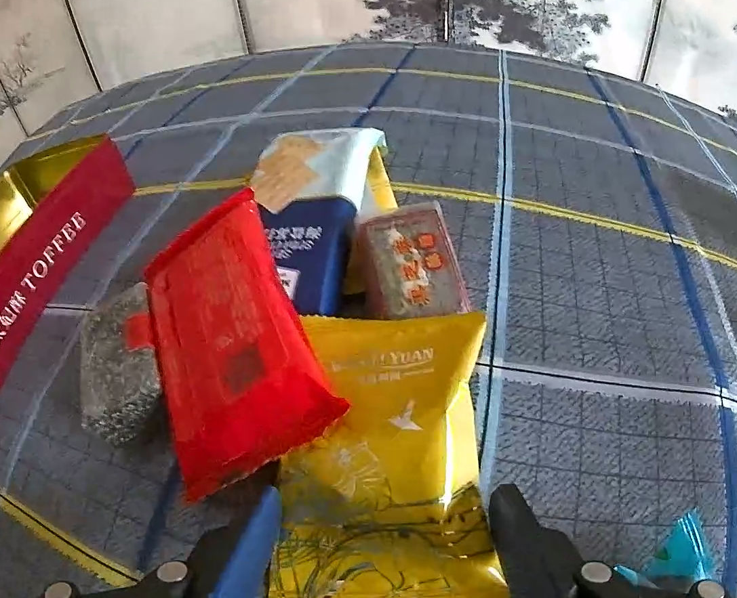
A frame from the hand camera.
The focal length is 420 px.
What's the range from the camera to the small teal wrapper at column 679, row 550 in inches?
3.3
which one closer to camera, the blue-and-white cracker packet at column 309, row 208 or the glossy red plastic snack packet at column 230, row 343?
glossy red plastic snack packet
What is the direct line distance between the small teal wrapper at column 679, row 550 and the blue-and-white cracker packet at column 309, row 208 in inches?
7.3
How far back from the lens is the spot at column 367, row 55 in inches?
16.7
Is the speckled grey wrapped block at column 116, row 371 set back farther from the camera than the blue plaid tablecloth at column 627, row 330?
no
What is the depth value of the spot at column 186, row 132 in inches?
12.9
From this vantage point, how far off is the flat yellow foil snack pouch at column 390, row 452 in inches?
4.2
